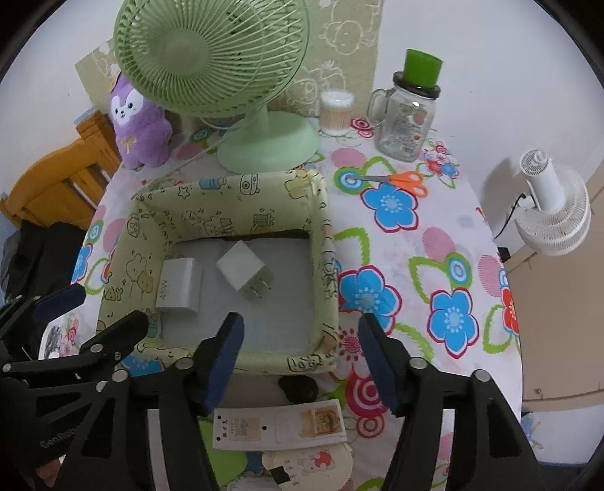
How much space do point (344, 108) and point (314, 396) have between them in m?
0.396

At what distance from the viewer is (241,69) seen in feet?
0.494

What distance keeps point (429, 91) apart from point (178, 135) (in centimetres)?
47.6

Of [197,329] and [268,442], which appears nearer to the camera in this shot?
[268,442]

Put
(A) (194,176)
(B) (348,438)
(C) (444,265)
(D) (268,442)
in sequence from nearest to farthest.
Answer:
(D) (268,442) < (B) (348,438) < (C) (444,265) < (A) (194,176)

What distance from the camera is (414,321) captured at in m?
0.226

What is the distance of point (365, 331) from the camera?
4.05 inches

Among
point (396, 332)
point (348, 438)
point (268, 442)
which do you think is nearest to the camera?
point (268, 442)

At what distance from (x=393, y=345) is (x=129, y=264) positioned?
22.4 centimetres

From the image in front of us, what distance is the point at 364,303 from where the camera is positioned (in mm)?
238

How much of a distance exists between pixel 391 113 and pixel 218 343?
0.352m

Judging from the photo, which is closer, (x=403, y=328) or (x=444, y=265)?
(x=403, y=328)

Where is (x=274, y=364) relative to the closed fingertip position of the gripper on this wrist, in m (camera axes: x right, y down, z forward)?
(-0.016, 0.025, -0.005)

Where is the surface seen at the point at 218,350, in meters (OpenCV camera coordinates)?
(-0.033, 0.037, 0.083)

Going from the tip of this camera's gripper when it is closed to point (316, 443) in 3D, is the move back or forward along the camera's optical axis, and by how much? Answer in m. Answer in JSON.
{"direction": "forward", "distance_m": 0.021}

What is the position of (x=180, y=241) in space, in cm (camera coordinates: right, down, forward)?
(-15.1, -2.1, 26.5)

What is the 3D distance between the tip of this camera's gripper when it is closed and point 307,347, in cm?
9.7

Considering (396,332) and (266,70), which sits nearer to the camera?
(266,70)

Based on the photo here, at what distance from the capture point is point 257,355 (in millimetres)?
132

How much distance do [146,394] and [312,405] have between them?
16.3 centimetres

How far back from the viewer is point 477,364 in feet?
0.639

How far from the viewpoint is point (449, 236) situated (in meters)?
0.272

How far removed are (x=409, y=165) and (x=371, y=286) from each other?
0.759 ft

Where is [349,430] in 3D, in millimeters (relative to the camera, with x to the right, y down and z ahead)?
(49, 169, 180)

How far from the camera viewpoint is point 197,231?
9.48 inches

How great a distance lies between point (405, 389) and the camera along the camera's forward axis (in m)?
0.065

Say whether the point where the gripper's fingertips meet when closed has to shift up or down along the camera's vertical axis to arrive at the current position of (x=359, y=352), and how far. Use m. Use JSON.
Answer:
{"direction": "down", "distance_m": 0.058}
